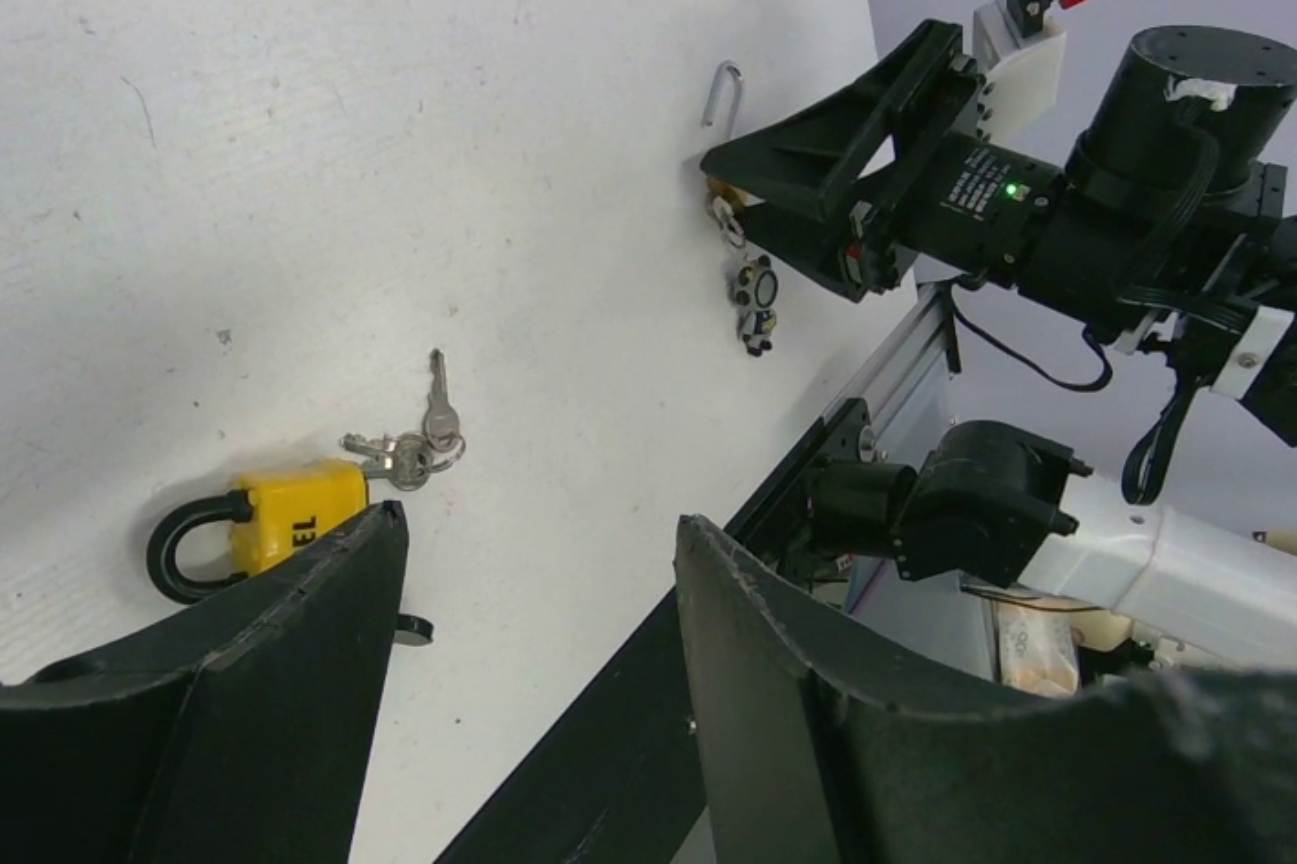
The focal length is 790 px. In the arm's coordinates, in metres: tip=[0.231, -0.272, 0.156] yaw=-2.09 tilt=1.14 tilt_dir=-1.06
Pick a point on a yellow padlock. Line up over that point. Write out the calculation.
Yellow padlock: pixel (285, 506)
Spot straight below the gripper: (220, 489)
Offset right in the picture: about 0.015 m
Offset up in the picture: about -0.005 m
Picture right, in the arm's axes = (cos(yaw), sin(yaw)) = (cos(-2.09), sin(-2.09)) = (-0.496, -0.868)
Picture up, in the arm's axes = (-sin(yaw), cos(yaw)) = (0.868, -0.496)
Move = offset right * picture right + offset up * picture up = 0.015 * (-0.496, -0.868) + (-0.005) * (0.868, -0.496) = (-0.012, -0.011) m
Goal = tip + move = (0.231, -0.272) + (-0.012, -0.011) = (0.219, -0.283) m
Distance to move = sqrt((-0.012)^2 + (-0.011)^2) = 0.016 m
Lined up before the move (within 0.02 m)? 0.016 < 0.02, so yes
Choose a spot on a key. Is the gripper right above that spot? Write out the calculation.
Key: pixel (441, 421)
Spot straight below the gripper: (220, 489)
Offset right in the picture: about 0.092 m
Offset up in the picture: about 0.023 m
Picture right, in the arm's axes = (cos(yaw), sin(yaw)) = (cos(-2.09), sin(-2.09)) = (-0.496, -0.868)
Picture up, in the arm's axes = (-sin(yaw), cos(yaw)) = (0.868, -0.496)
Move = offset right * picture right + offset up * picture up = 0.092 * (-0.496, -0.868) + 0.023 * (0.868, -0.496) = (-0.026, -0.091) m
Goal = tip + move = (0.231, -0.272) + (-0.026, -0.091) = (0.205, -0.363) m
Distance to move = sqrt((-0.026)^2 + (-0.091)^2) = 0.095 m
Lined up (within 0.02 m)? 0.095 >= 0.02, so no
